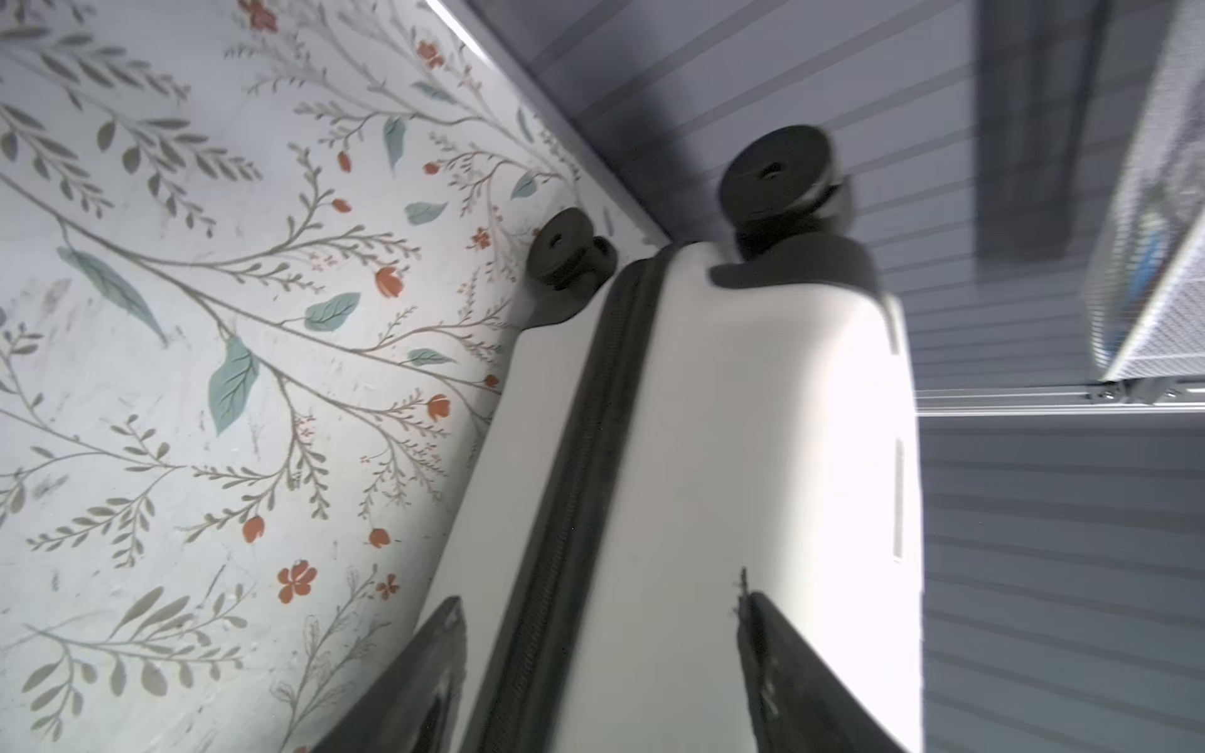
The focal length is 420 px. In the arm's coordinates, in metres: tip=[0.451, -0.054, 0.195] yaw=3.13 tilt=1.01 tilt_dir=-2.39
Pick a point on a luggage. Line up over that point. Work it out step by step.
Luggage: pixel (696, 464)
Going straight down, the gripper lands at: (323, 526)
Error right in the picture ≈ 0.074 m
Error up in the picture ≈ 0.030 m
Picture right, in the arm's axes = (cos(yaw), sin(yaw)) = (cos(3.13), sin(3.13)) = (-1.000, 0.012)
Picture up, in the arm's axes = (-sin(yaw), cos(yaw)) = (-0.012, -1.000)
Move = error right · picture right + error up · picture up = 0.074 · (-1.000, 0.012) + 0.030 · (-0.012, -1.000) = (-0.074, -0.029) m
Target = tip + move = (0.451, -0.054) + (-0.074, -0.029) = (0.377, -0.083) m
Distance to move = √((-0.074)² + (-0.029)²) = 0.079 m
Lined up already (within 0.02 m)? 0.079 ≥ 0.02, so no
